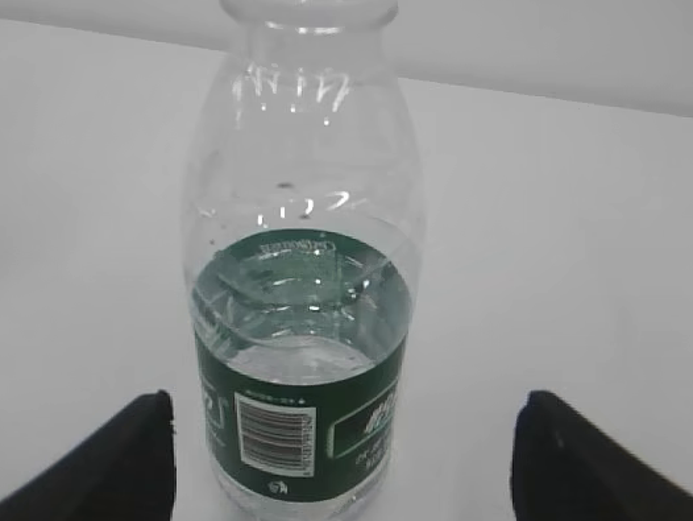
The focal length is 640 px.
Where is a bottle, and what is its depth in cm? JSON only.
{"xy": [302, 209], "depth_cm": 33.1}
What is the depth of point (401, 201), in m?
0.341
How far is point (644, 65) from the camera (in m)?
0.431
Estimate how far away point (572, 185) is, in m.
0.362
